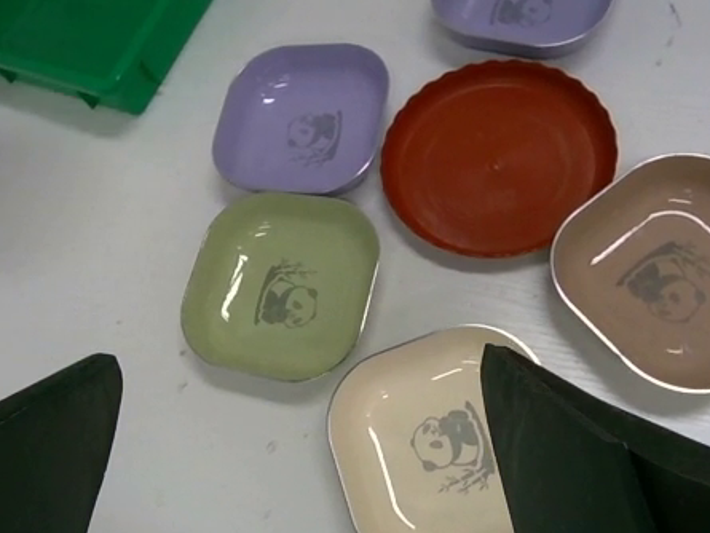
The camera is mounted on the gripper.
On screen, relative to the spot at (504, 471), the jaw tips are higher.
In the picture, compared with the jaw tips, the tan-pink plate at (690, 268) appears higher.
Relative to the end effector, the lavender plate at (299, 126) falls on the left.
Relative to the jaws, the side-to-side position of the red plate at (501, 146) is 14.7 centimeters to the right.
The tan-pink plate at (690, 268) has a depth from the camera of 41.9 centimeters.
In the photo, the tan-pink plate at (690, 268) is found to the right of the gripper.
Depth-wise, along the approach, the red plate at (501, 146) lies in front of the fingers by 31.7 centimeters.
